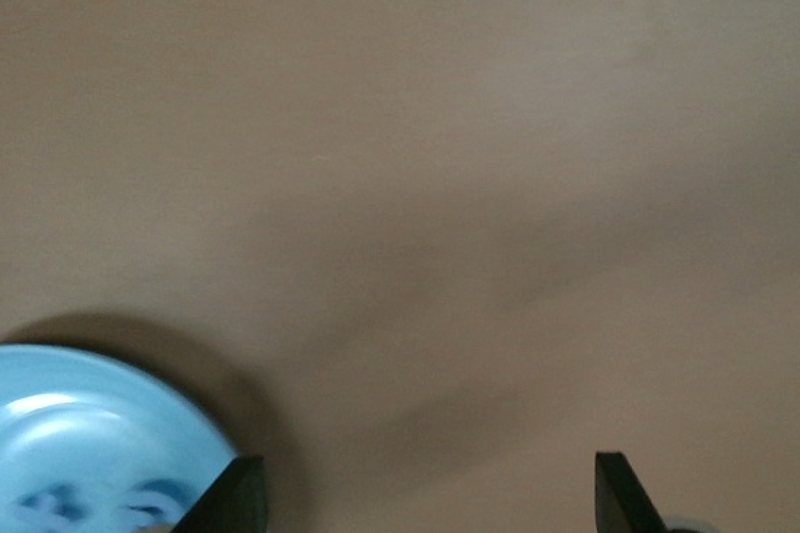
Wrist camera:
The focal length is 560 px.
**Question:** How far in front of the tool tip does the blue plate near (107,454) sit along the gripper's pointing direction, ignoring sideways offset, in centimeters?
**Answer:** 10.5 cm.

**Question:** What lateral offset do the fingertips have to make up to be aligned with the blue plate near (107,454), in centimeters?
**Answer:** Left: 16.4 cm.

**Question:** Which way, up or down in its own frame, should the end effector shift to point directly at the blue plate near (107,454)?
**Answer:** Down.

